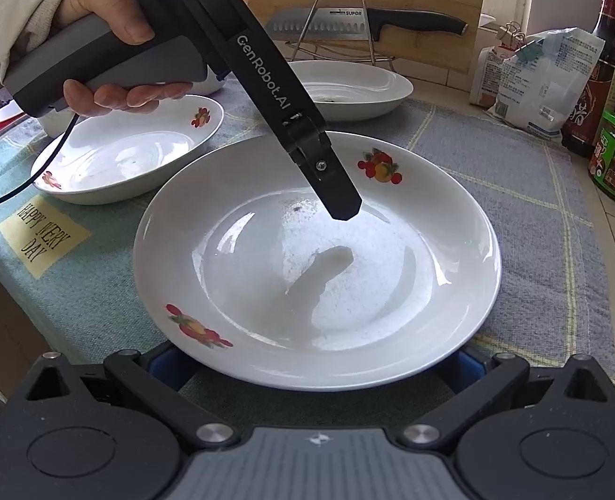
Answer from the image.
**Say whether the stained plate at pixel (355, 87) sits closer to the lens than point (285, 76) does.**
no

**I wonder if point (294, 30) is further away from the camera than point (578, 228).**
yes

**Pick the farther one: point (345, 332) or point (310, 4).**
point (310, 4)

**Report the depth value at the rack at pixel (341, 21). [inches] Leave out the unit.**
15.8

